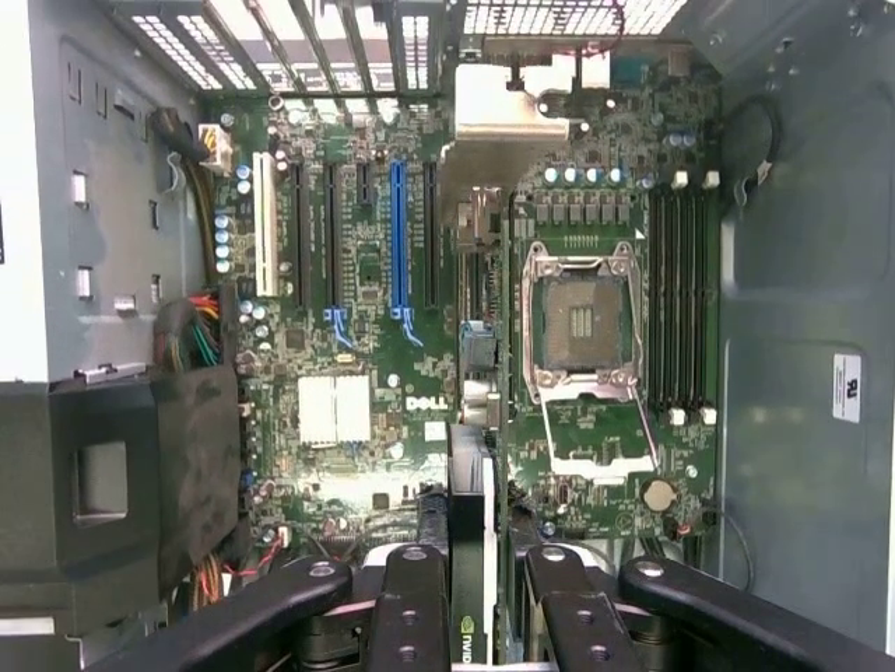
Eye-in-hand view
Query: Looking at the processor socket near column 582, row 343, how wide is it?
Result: 2.9 inches
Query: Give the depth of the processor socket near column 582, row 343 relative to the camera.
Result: 13.9 inches
